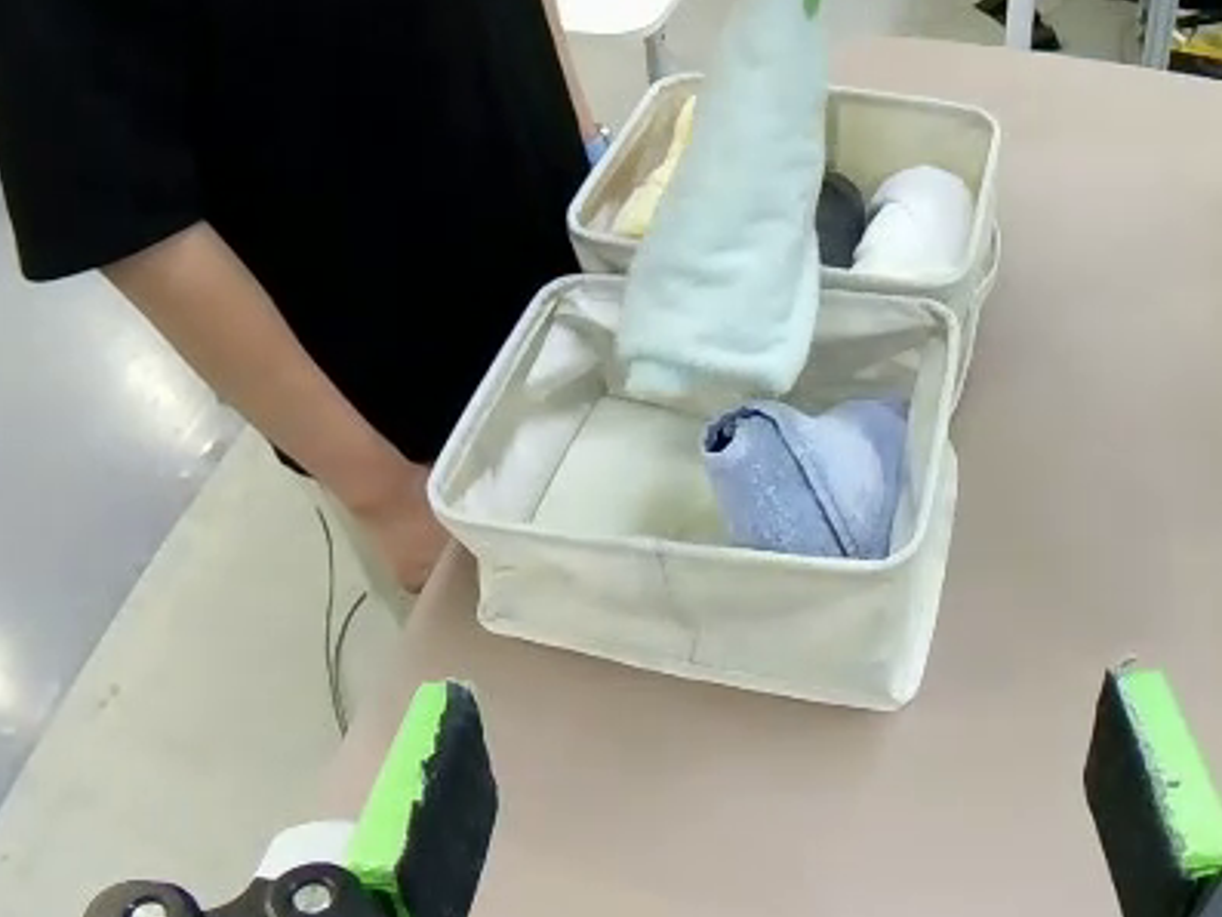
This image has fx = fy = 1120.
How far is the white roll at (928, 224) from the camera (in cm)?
81.5
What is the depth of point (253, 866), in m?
1.43
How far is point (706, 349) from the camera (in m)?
0.52
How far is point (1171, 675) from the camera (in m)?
0.64
